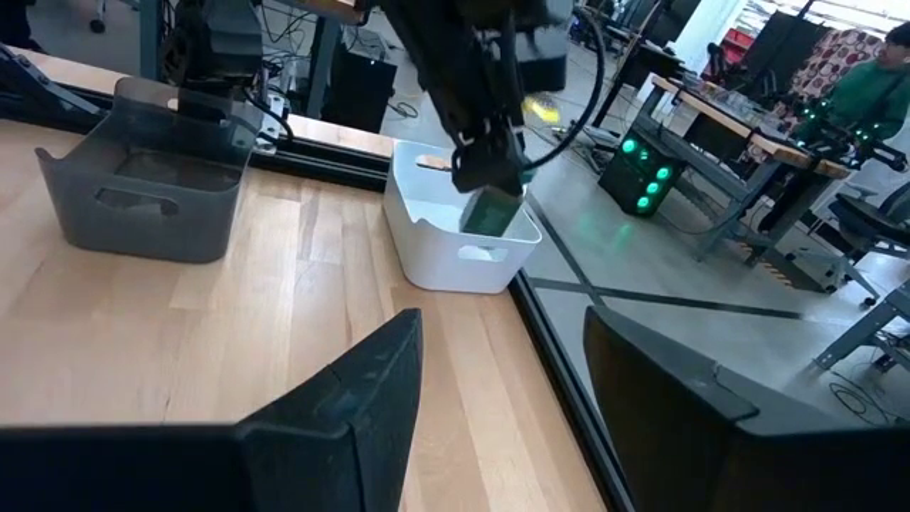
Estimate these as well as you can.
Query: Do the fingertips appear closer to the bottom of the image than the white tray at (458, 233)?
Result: Yes.
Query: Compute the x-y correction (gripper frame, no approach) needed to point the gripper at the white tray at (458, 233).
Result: 7 mm to the left and 80 mm down.
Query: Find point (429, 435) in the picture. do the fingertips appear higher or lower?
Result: Higher.
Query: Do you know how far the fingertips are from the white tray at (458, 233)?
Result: About 342 mm.
